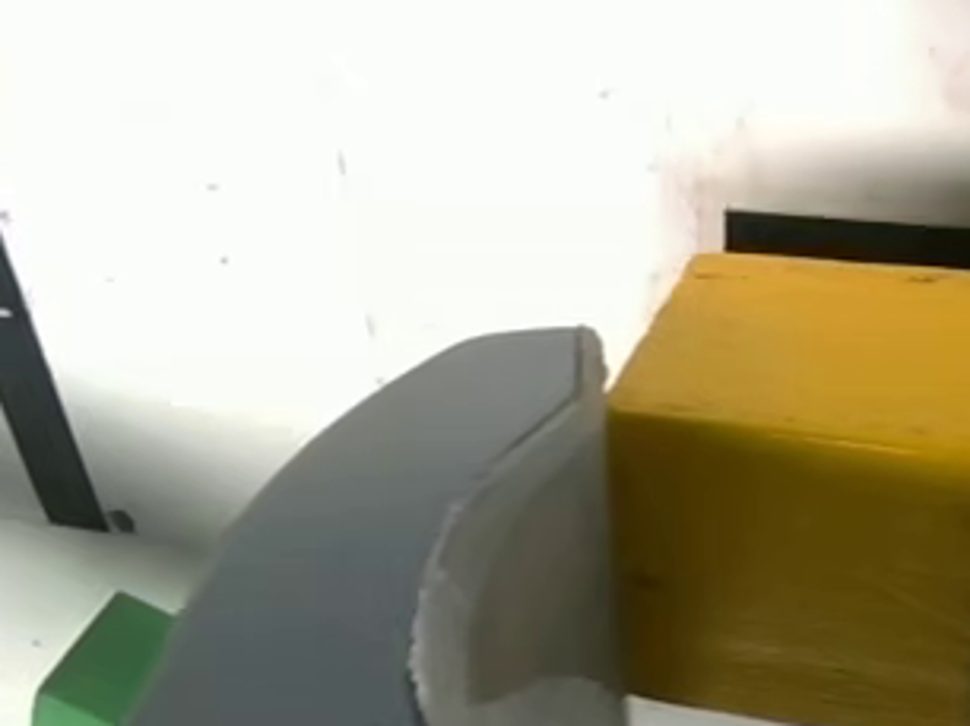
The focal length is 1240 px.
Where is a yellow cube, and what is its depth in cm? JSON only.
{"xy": [806, 407], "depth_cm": 11.6}
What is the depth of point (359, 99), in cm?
24.4
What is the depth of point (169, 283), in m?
0.28
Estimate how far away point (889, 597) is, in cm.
11.6
